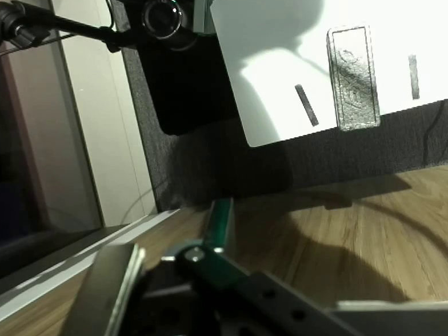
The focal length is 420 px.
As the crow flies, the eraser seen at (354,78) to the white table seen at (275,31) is 125 millimeters.
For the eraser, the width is 51 millimeters.
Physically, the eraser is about 122 millimeters in length.
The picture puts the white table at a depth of 546 millimeters.
